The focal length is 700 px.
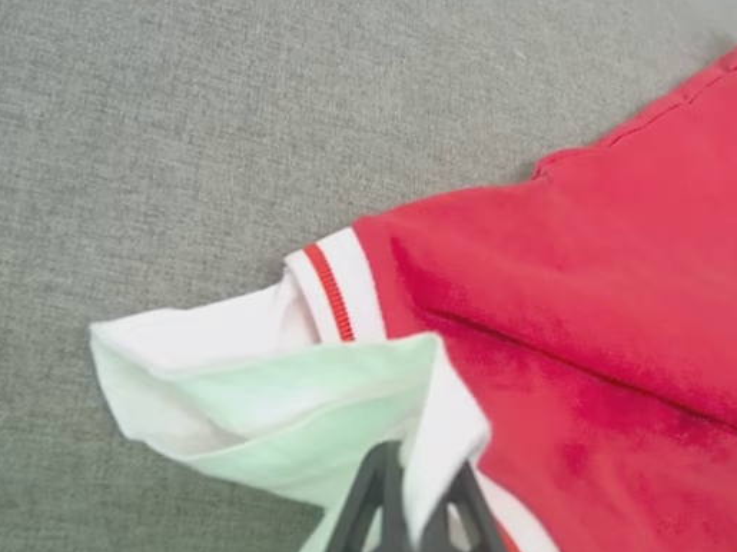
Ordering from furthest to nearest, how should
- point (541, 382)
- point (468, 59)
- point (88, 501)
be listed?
point (468, 59) > point (541, 382) > point (88, 501)

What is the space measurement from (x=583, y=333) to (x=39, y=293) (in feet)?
0.438

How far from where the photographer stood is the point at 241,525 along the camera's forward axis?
15.1 centimetres

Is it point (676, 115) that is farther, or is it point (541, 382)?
point (676, 115)

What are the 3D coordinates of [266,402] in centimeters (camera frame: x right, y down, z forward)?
(-2.1, 2.6, 14.5)

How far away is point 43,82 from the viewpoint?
0.186m

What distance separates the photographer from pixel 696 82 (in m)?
0.293

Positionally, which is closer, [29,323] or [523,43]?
[29,323]

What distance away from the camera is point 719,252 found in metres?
0.244

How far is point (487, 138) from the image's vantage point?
0.768ft

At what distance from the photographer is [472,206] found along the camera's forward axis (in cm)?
20.3

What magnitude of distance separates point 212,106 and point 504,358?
0.339ft

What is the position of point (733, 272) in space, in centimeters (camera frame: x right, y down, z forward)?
(13.0, -0.2, 24.3)

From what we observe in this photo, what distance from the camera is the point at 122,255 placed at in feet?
0.559

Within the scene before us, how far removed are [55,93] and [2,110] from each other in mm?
13

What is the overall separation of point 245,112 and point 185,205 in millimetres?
36

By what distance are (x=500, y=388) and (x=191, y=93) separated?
11.3cm

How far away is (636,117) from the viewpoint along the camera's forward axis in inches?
10.38

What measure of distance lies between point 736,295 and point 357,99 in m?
0.142

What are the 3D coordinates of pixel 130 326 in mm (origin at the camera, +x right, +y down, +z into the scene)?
(-52, 12, 160)

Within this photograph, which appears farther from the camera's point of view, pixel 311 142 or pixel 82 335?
pixel 311 142

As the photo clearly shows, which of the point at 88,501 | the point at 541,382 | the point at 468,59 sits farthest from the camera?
the point at 468,59

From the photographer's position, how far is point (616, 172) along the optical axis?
9.44 inches
